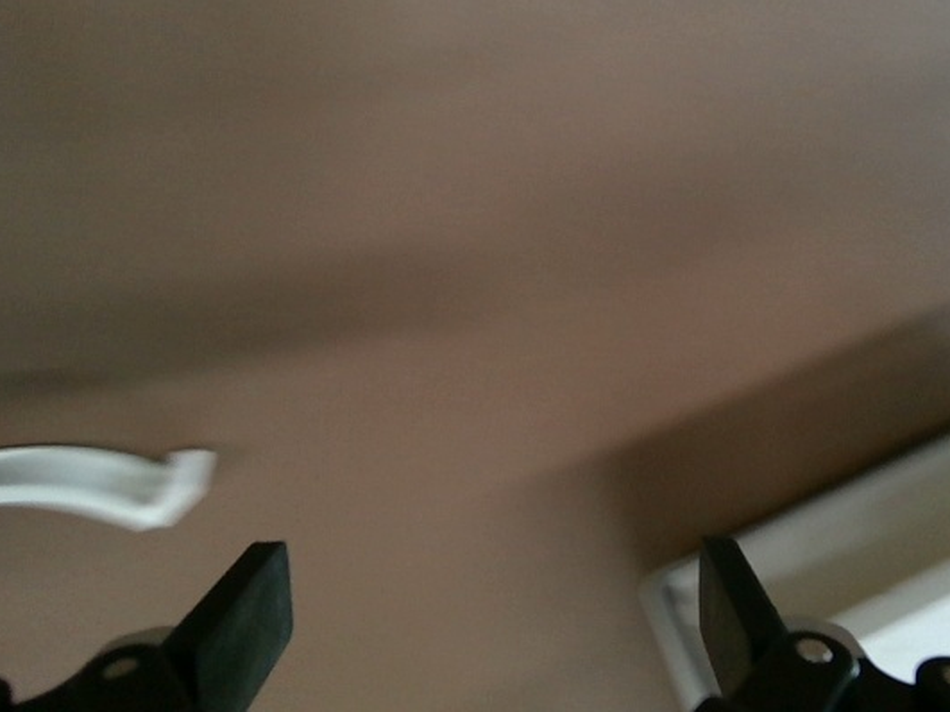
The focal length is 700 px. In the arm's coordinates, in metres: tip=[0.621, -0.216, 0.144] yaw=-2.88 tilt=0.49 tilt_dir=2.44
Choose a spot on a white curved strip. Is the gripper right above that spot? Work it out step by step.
White curved strip: at (126, 489)
Where the gripper would land: (411, 279)
Error right in the picture ≈ -0.126 m
Error up in the picture ≈ -0.068 m
Picture right, in the arm's axes = (cos(yaw), sin(yaw)) = (cos(-2.88), sin(-2.88)) = (-0.966, -0.259)
Picture up, in the arm's axes = (-sin(yaw), cos(yaw)) = (0.259, -0.966)
Move = error right · picture right + error up · picture up = -0.126 · (-0.966, -0.259) + (-0.068) · (0.259, -0.966) = (0.104, 0.098) m
Target = tip + move = (0.621, -0.216) + (0.104, 0.098) = (0.725, -0.118) m
Distance to move = √(0.104² + 0.098²) = 0.143 m
Lined up (within 0.02 m)? 0.143 ≥ 0.02, so no
